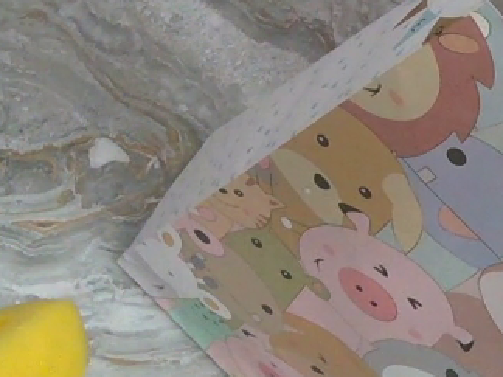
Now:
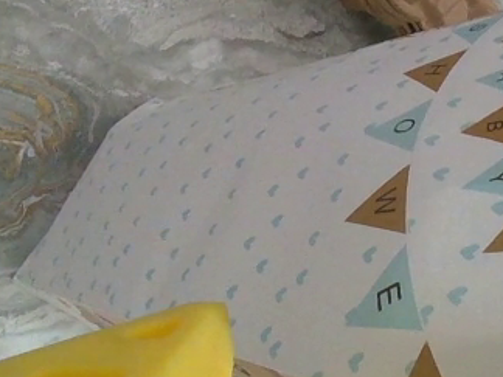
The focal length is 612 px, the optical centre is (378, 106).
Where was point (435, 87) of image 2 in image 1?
moved
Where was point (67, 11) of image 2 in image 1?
[198, 74]
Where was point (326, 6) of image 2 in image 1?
hidden
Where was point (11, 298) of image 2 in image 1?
[123, 272]
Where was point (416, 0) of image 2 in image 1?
hidden
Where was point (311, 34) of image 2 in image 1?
hidden
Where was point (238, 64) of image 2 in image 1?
hidden
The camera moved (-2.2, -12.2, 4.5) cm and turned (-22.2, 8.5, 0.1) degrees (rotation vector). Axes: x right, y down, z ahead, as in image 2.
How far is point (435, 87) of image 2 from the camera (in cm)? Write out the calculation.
In image 1: it moved, so can't triangulate
Estimated depth ≈ 15.0 cm
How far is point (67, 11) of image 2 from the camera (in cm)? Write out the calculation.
In image 1: (198, 74)
Lens distortion: small
Without the rotation = (198, 74) rotated by (22.2, -8.5, -0.1) degrees = (67, -192)
Parallax in y = -192 - 11 = -203 px
Pixels from centre = -192 - 106 = -298 px
Depth = (focal length · move down - pixels from centre · move ahead) / parallax = (612 · (-12.2) - (-298) · 4.5) / (-203) = (-7466.4 - (-1341)) / (-203) = -6125.4 / (-203) = 30.2 cm
